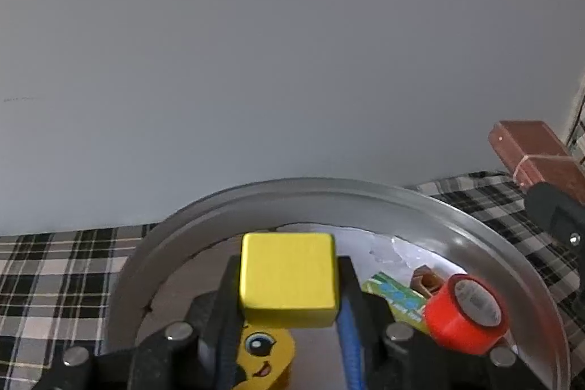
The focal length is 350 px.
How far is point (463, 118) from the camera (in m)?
0.397
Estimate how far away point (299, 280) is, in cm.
9.7
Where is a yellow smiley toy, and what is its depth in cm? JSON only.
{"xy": [260, 364], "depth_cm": 16.0}
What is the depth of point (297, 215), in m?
0.298
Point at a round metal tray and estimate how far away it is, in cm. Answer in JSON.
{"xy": [497, 240], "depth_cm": 21.8}
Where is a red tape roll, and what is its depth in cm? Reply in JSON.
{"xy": [466, 313], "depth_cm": 17.0}
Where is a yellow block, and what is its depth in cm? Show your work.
Location: (288, 280)
Edge pixels: (239, 280), (338, 280)
Apparent span = 338 − 239 = 99 px
Physical span ≈ 2.9 cm
Depth = focal length × physical span ÷ apparent span = 350 × 2.9 ÷ 99 = 10.3 cm
